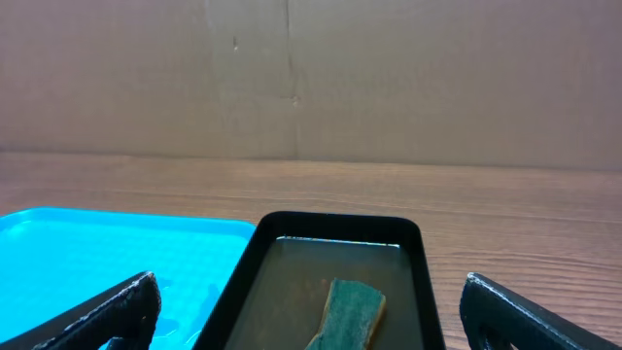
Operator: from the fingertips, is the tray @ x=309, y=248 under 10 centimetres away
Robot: no
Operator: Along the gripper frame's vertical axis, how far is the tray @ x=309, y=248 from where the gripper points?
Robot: 17.4 centimetres down
